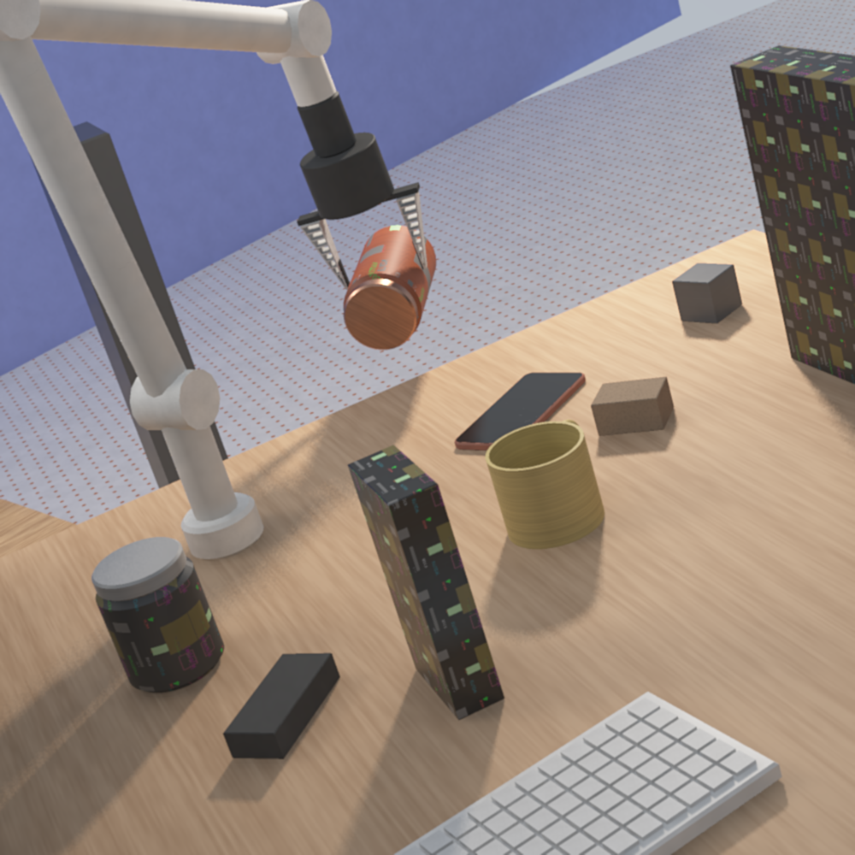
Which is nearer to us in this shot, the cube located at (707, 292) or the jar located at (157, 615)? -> the jar
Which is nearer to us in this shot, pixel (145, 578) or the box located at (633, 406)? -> pixel (145, 578)
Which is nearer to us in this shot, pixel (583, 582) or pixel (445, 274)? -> pixel (583, 582)
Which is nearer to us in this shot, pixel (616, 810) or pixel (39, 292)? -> pixel (616, 810)
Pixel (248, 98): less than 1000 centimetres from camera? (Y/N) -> Y
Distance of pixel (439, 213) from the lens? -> 545 centimetres
